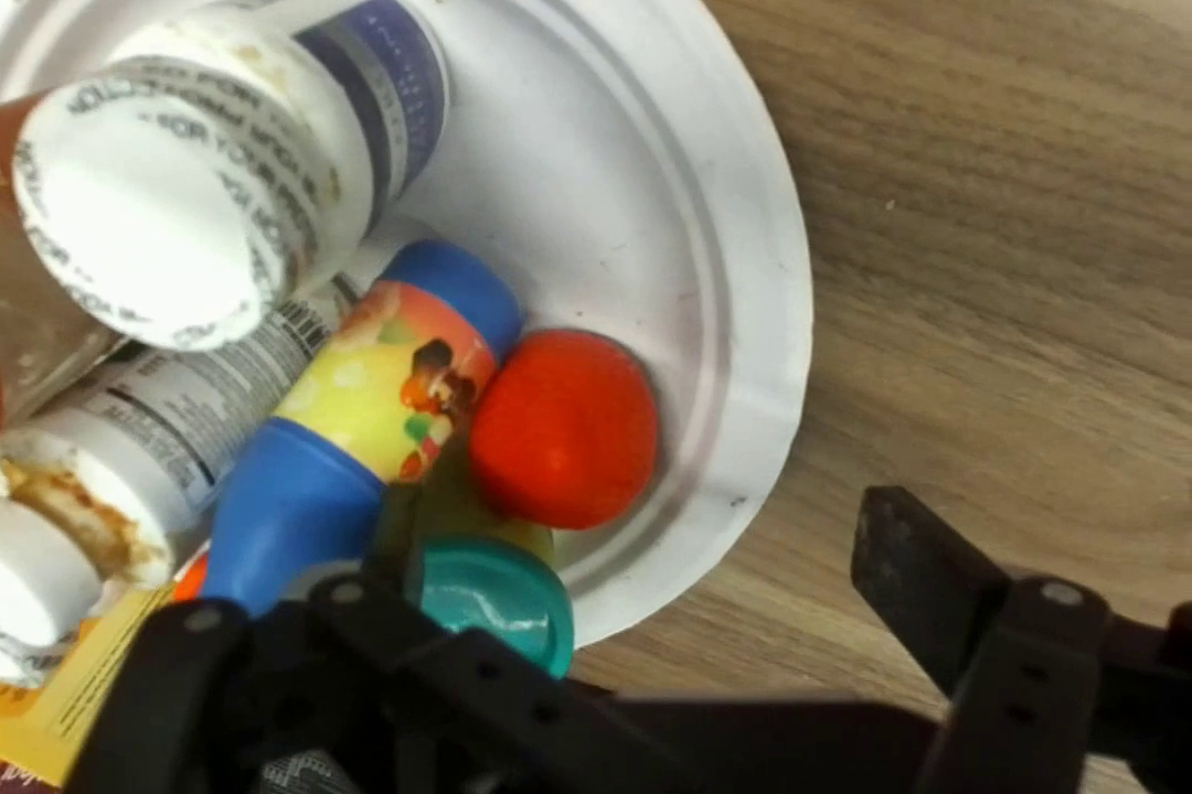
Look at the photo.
Operator: which way does the teal-lidded container seen at (498, 600) need to move to get to the white plate seen at (762, 287)? left or right?
Robot: Right.
Operator: To bring the orange toy to the white plate seen at (762, 287), should the robot move it toward the left or the right side of the image?
Robot: Right.
Operator: Answer right or left: where is the white plate seen at (762, 287) relative to the bluish label in the photo?
Robot: Right.
Operator: Which way, up or down in the image, would the teal-lidded container seen at (498, 600) have to slide to end up at the bluish label?
Robot: Up.
Operator: Estimate the width of the orange toy: is it above 7 centimetres? Answer yes or no.
Robot: No.
Operator: For the orange toy to reach the teal-lidded container seen at (498, 600), which vertical direction in the image does it need to move?
Robot: Down.
